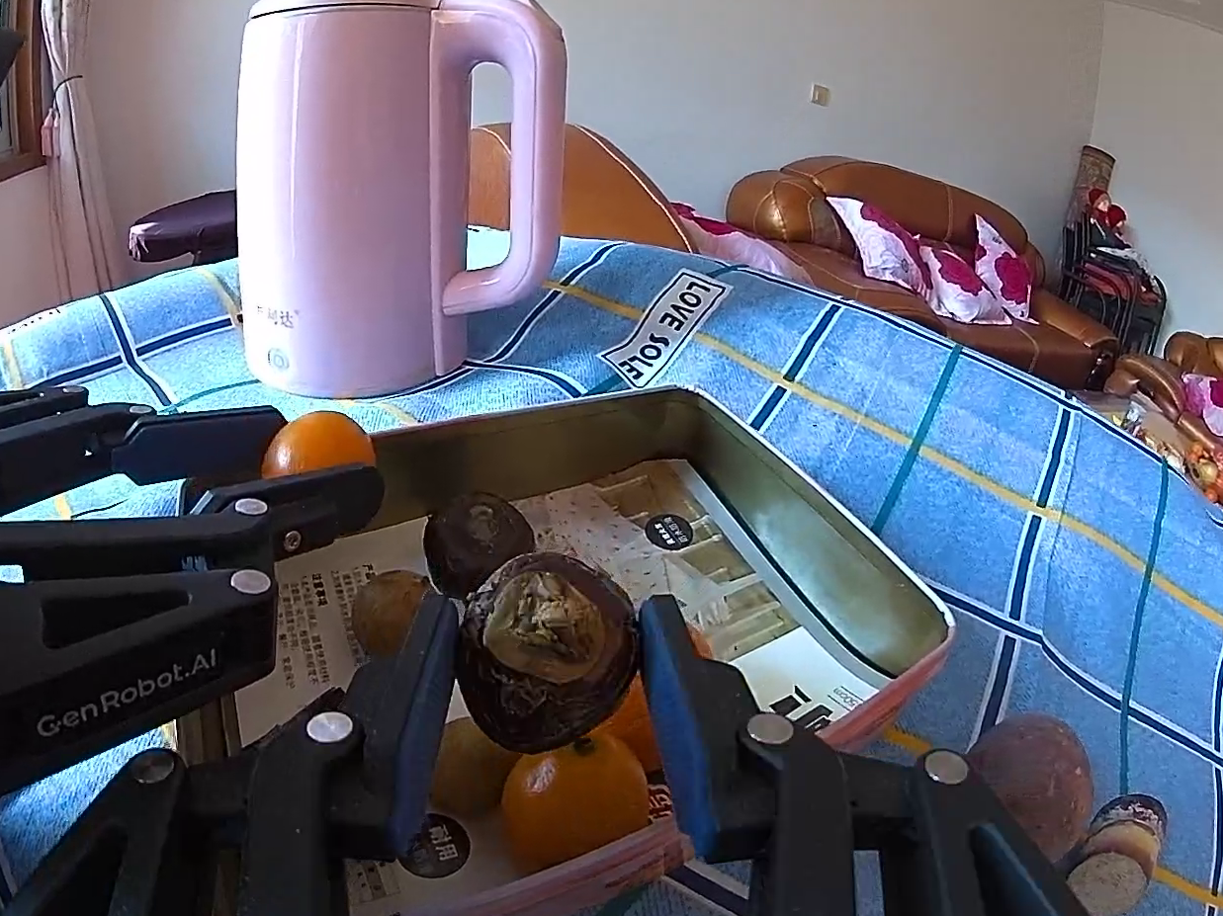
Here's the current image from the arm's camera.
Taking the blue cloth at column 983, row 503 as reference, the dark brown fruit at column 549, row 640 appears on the left side in the photo.
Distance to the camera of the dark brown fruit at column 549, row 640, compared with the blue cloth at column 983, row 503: closer.
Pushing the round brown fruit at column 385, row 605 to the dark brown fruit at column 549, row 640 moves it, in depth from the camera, closer
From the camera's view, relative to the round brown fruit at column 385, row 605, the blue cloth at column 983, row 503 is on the right.
